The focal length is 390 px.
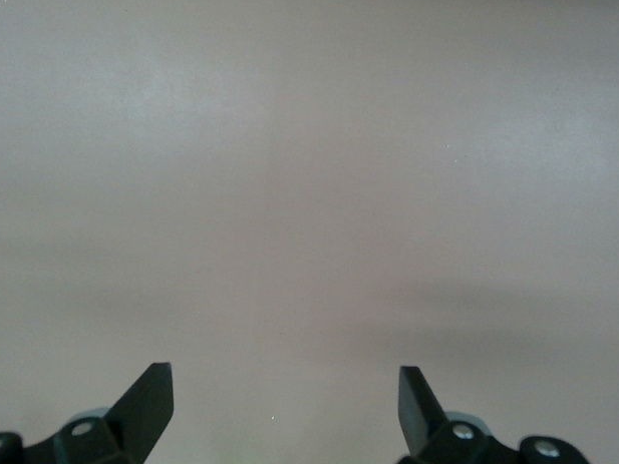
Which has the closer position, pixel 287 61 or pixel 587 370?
pixel 287 61

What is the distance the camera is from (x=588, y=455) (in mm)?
599

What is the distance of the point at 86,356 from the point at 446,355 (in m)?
0.561

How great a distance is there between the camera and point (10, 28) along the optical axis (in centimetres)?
54.1

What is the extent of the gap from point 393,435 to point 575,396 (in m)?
0.286

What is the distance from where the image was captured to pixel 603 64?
51.7 cm

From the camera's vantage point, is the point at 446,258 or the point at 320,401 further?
the point at 320,401

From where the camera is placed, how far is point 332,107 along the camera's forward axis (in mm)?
540

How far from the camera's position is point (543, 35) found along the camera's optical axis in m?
0.515

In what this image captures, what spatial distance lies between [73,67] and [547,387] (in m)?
0.843

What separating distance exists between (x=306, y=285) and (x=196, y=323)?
0.591ft

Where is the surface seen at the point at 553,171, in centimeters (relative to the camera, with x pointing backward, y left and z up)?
(-54.1, -34.5, 8.5)

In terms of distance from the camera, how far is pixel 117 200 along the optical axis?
1.873 feet

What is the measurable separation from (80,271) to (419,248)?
0.510m

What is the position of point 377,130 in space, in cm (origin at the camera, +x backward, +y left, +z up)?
(-54.2, -9.6, 14.2)

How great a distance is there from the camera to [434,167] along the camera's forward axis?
0.546m

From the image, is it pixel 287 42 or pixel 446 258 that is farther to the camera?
pixel 446 258

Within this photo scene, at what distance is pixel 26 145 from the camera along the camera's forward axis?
564mm

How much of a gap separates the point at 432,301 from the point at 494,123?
268mm

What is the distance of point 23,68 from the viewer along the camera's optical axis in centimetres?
54.8

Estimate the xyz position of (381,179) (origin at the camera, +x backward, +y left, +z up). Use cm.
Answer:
(-55.2, -10.3, 7.4)
